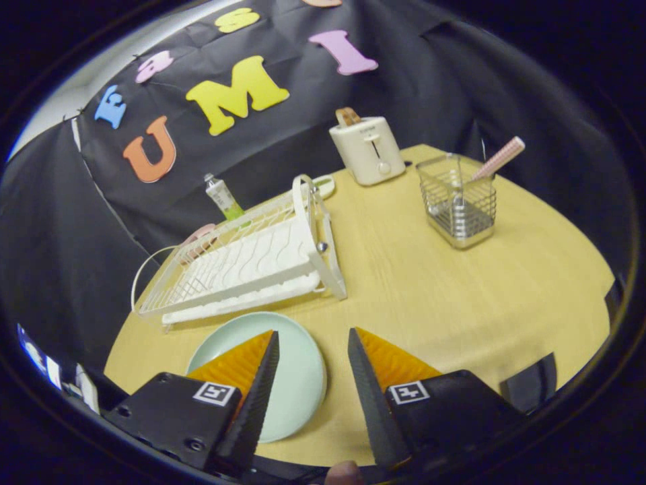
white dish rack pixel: (243,267)
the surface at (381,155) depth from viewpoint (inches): 16.8
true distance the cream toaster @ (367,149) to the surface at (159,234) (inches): 41.0
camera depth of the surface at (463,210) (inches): 8.5
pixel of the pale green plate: (297,376)
